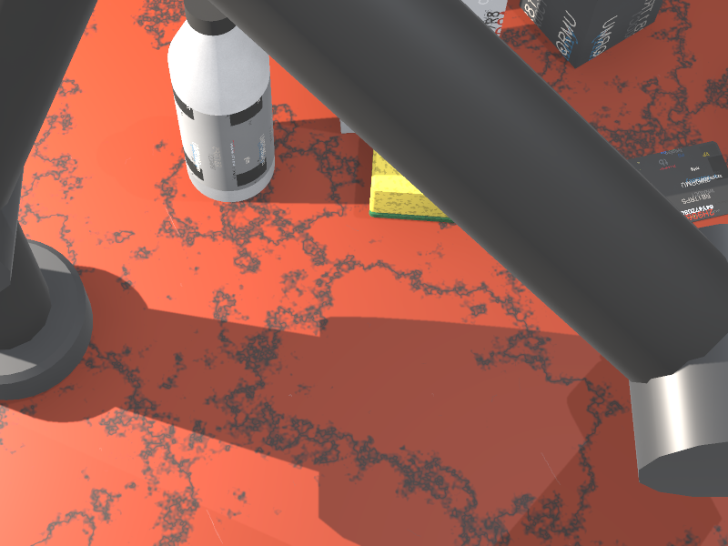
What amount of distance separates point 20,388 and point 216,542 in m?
0.146

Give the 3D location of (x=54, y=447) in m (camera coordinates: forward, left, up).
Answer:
(0.762, 0.183, -0.103)

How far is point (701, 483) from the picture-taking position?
46.5 cm

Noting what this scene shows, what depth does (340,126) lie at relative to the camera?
858 millimetres

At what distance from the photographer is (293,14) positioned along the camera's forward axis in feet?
1.296

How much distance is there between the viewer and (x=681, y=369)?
1.436ft

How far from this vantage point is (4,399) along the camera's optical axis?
76.7 cm

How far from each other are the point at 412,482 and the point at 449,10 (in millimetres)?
409

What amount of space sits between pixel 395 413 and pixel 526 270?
14.07 inches

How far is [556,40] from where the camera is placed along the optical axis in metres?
0.888

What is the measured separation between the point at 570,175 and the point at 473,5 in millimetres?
349

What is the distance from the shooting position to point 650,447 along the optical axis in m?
0.442

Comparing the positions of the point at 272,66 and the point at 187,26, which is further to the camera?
the point at 272,66

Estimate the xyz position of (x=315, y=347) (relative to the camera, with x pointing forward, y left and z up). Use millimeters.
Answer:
(795, 30, -46)

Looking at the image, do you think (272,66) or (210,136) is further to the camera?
(272,66)

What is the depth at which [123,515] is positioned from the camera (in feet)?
2.450
